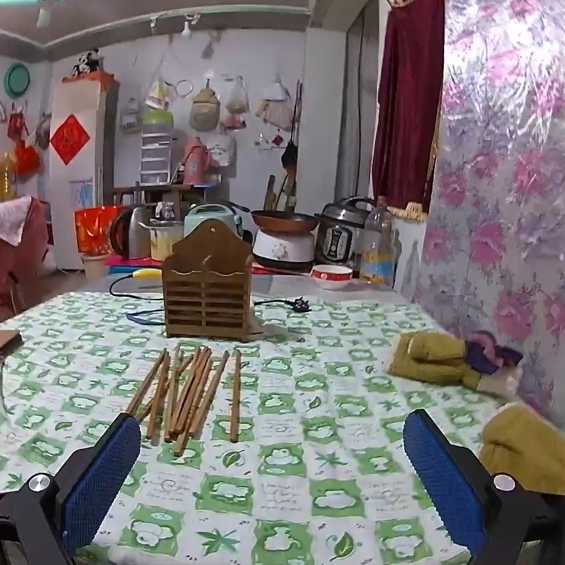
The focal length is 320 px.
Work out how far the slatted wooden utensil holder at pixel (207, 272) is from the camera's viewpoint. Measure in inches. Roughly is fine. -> 20
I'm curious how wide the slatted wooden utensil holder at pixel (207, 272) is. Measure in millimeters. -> 145
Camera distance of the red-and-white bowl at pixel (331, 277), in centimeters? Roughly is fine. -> 90
